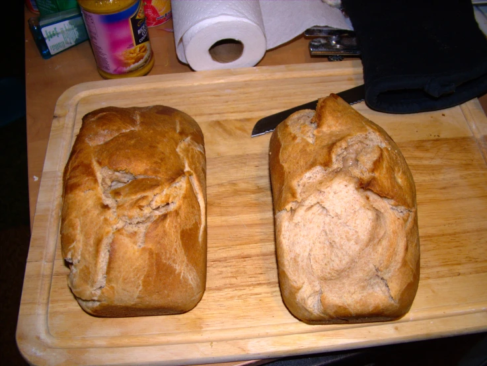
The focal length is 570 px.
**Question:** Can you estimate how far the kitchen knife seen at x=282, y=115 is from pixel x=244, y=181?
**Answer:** Approximately 3.4 in.

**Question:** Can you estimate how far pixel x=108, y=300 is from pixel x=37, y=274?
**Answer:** Approximately 3.6 in.

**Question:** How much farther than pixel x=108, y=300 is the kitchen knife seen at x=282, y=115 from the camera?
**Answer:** 4.4 in more distance.

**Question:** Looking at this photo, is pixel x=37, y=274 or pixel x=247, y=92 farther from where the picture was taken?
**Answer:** That's pixel x=247, y=92.

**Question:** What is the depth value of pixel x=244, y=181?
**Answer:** Estimated at 23.4 in.

